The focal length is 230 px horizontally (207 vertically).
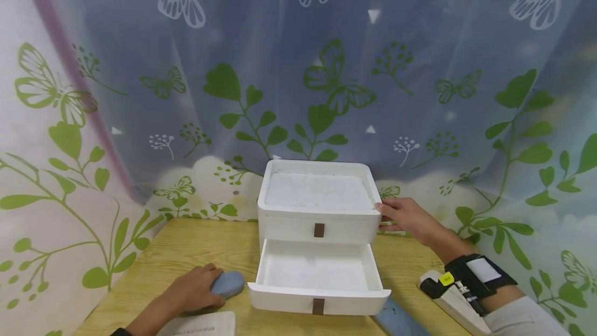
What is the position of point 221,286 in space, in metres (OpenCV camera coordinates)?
(-0.176, 0.301, 0.537)

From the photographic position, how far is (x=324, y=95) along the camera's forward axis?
1.693 feet

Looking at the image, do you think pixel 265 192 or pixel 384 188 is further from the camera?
pixel 384 188

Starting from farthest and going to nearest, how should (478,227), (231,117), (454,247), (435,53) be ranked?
(478,227) > (231,117) > (435,53) > (454,247)

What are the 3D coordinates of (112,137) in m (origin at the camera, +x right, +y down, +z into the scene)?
(-0.435, -0.079, 0.548)

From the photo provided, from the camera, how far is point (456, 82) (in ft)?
1.522

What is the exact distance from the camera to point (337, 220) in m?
0.494

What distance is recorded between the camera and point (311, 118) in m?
0.558

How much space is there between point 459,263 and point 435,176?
304mm

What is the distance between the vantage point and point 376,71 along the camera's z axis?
478 mm

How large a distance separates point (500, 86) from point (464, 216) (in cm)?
41.6

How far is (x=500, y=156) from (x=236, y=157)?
2.113ft

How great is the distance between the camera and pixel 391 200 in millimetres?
501

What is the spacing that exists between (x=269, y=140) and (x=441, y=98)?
391 millimetres

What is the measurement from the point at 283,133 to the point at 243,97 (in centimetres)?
13.0

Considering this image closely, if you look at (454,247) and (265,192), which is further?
(265,192)

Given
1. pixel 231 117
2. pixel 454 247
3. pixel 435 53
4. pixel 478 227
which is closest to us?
pixel 454 247

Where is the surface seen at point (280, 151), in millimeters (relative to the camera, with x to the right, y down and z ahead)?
(-47, -49, 625)

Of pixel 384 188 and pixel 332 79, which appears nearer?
pixel 332 79

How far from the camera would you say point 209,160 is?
636 millimetres

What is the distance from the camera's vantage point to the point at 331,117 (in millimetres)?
552

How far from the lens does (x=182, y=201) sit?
2.462 feet

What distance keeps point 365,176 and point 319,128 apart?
18.3cm
